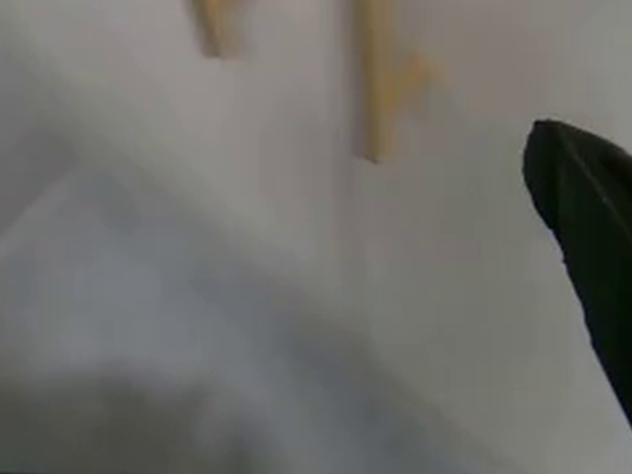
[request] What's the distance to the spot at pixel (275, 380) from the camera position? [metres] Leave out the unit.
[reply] 0.892
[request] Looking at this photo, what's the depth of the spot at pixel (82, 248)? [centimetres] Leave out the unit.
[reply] 95.8
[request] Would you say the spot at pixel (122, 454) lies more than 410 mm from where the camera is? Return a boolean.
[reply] true
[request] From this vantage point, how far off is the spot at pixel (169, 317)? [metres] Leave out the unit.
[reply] 0.923
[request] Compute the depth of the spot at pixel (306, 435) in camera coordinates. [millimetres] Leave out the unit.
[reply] 870
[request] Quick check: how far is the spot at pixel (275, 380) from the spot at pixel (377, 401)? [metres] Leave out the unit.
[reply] 0.101
